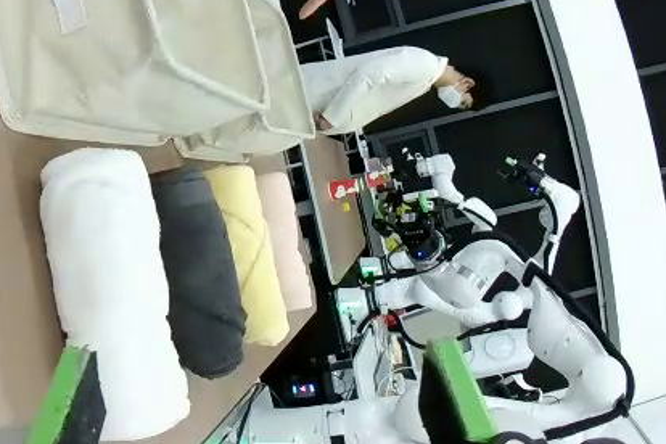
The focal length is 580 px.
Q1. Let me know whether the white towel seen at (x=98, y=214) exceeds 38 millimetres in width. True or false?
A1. true

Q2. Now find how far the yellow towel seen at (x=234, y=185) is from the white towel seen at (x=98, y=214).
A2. Best guess: 32.7 centimetres.

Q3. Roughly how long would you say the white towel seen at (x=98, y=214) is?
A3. close to 20.6 centimetres

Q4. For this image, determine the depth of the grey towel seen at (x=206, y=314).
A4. Approximately 53.8 centimetres.

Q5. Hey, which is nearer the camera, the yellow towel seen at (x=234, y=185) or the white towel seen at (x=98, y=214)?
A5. The white towel, it seems.

